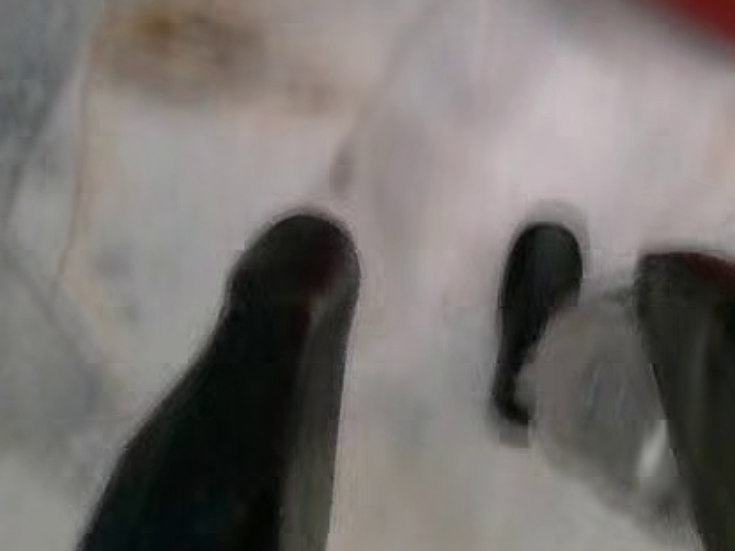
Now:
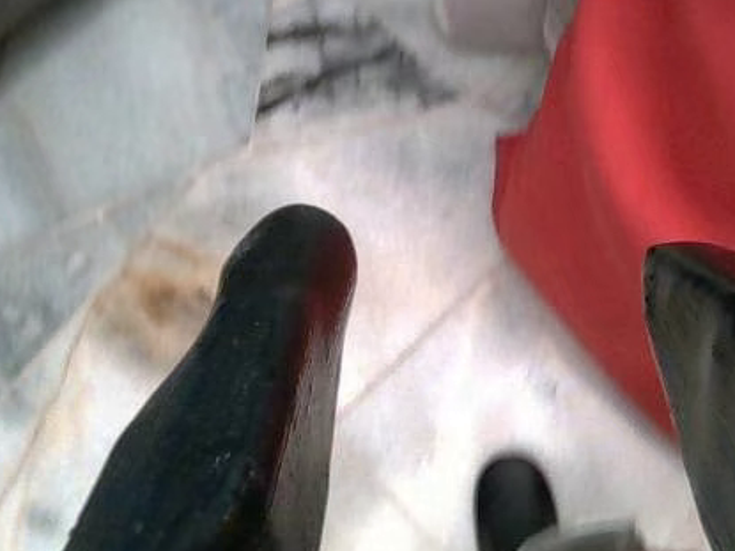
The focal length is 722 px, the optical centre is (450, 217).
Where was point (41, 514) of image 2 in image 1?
[109, 261]
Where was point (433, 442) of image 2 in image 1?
[470, 103]
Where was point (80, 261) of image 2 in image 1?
[62, 15]
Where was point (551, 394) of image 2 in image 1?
[577, 30]
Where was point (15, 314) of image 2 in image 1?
[12, 86]
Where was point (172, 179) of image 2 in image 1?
out of view
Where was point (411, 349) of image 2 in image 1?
[428, 20]
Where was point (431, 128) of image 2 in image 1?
out of view
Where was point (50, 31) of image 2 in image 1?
out of view
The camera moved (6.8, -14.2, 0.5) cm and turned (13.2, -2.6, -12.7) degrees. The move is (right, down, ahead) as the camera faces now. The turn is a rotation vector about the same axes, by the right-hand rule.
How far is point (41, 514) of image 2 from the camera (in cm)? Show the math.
Same point in image 1: (109, 261)
Lens distortion: small
Corrected for the turn = (109, 261) rotated by (-13.2, 2.6, 12.7) degrees = (119, 354)
Shift in y = 354 - 514 = -160 px
Pixels from centre = 354 - 217 = 137 px
Depth = (focal length · move down - pixels from centre · move ahead) / shift = (722 · (-14.2) - 137 · 0.5) / (-160) = (-10252.4 - 68.5) / (-160) = -10320.9 / (-160) = 64.5 cm
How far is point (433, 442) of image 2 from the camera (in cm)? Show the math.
Same point in image 1: (470, 103)
Lens distortion: small
Corrected for the turn = (470, 103) rotated by (-13.2, 2.6, 12.7) degrees = (509, 280)
Shift in y = 280 - 442 = -162 px
Pixels from centre = 280 - 217 = 63 px
Depth = (focal length · move down - pixels from centre · move ahead) / shift = (722 · (-14.2) - 63 · 0.5) / (-162) = (-10252.4 - 31.5) / (-162) = -10283.9 / (-162) = 63.5 cm
